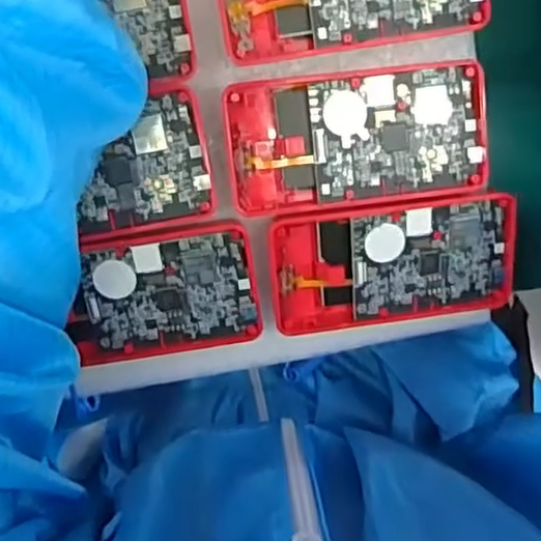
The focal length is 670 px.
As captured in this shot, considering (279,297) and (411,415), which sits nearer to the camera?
(279,297)

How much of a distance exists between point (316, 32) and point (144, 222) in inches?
4.60

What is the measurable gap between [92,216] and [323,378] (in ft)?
0.701

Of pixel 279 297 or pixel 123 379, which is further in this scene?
pixel 123 379

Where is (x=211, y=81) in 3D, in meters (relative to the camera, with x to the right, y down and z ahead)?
(-0.027, -0.088, 0.308)

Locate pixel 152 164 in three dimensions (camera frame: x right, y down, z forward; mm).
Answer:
(-54, -49, 304)

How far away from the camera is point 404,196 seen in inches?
12.58

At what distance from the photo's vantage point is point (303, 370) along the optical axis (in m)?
0.452

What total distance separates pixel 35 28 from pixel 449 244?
0.214 m

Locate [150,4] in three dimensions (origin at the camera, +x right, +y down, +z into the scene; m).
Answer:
(-0.053, -0.119, 0.293)

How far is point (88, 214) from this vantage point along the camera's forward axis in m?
0.308

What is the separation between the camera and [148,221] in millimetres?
310

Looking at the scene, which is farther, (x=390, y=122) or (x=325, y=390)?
(x=325, y=390)

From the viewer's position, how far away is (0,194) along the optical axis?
0.730 feet

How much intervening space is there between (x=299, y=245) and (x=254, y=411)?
173mm

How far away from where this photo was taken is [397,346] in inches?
18.42

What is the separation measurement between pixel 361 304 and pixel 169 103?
13.6 cm

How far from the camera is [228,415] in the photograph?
45.7 cm

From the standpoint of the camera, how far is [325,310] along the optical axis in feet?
1.117

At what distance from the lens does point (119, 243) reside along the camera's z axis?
31.0cm

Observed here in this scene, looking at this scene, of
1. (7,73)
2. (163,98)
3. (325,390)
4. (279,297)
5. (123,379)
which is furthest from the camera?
(325,390)

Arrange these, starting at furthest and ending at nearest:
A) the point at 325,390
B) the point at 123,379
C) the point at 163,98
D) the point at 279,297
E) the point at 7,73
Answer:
the point at 325,390 → the point at 123,379 → the point at 279,297 → the point at 163,98 → the point at 7,73

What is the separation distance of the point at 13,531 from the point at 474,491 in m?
0.185
